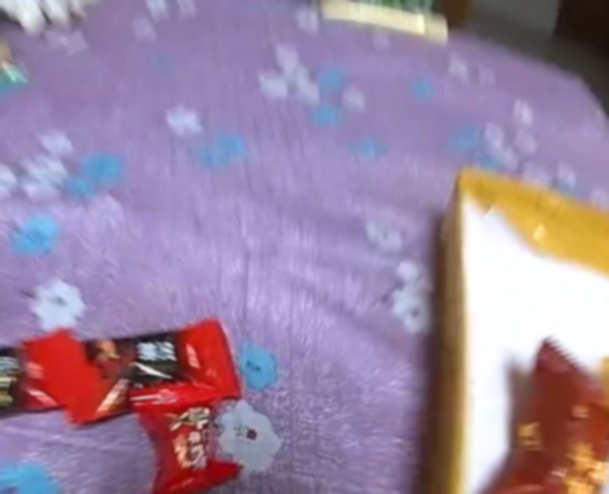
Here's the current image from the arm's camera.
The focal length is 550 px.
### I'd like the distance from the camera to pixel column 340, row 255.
26.5cm

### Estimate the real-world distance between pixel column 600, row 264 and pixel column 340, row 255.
15.3cm

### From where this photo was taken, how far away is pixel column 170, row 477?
16.0cm

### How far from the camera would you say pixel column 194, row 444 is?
16.6cm

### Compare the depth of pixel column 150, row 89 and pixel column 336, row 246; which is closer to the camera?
Pixel column 336, row 246

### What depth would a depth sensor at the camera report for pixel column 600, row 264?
28.0cm

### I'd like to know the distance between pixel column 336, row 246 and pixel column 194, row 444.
13.2cm

